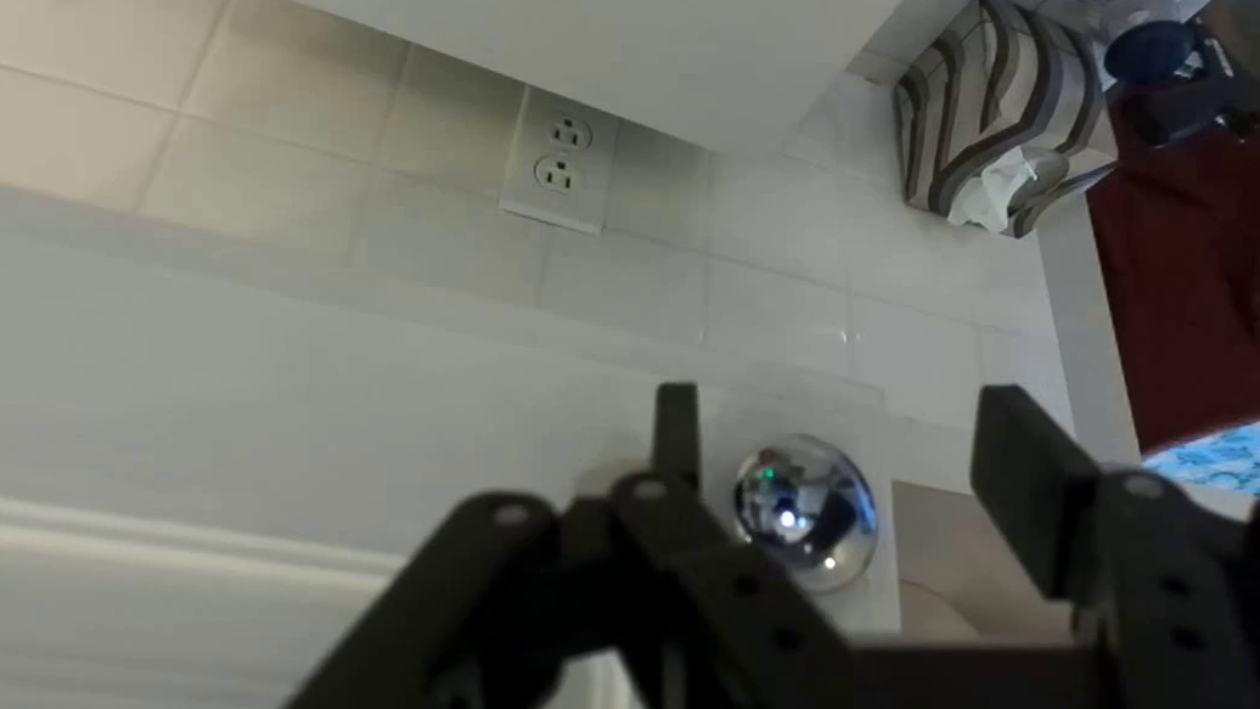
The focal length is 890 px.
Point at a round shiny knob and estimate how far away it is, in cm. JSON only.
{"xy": [805, 513], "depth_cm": 18.0}
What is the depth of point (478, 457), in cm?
17.5
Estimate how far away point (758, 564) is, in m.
0.100
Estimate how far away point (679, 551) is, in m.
0.104
